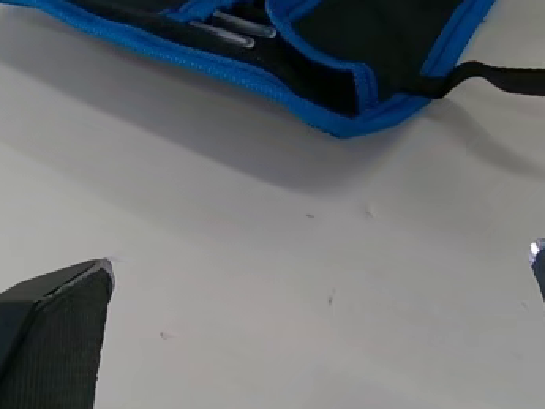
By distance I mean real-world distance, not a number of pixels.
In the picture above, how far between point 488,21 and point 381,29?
64 millimetres

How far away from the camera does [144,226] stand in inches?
7.28

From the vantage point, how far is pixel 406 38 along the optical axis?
8.93 inches

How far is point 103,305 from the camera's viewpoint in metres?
0.096

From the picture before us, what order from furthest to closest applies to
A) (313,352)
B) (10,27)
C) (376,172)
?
(10,27)
(376,172)
(313,352)

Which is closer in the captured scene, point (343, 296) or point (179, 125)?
point (343, 296)

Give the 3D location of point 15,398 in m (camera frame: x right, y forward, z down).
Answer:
(-0.027, 0.064, 0.020)

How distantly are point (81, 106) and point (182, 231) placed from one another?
69 millimetres

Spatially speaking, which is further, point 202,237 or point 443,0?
point 443,0

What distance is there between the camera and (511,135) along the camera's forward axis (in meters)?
0.214

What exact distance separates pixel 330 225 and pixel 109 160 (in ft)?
0.246

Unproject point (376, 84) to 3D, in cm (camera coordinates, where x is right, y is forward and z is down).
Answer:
(3.4, 20.2, -3.9)

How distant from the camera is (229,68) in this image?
0.625ft

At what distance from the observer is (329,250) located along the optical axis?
0.595 ft

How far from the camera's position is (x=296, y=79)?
0.193 meters

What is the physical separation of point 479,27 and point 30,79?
0.590 feet

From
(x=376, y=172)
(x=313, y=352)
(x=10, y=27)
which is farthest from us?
(x=10, y=27)

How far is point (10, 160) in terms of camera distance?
202 mm

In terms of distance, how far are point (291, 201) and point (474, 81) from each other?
93mm

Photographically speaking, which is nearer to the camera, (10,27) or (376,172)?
(376,172)

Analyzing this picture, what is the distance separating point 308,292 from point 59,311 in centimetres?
10.2

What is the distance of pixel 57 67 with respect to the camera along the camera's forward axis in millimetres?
235

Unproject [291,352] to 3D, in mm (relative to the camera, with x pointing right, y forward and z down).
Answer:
(5, 159, 38)
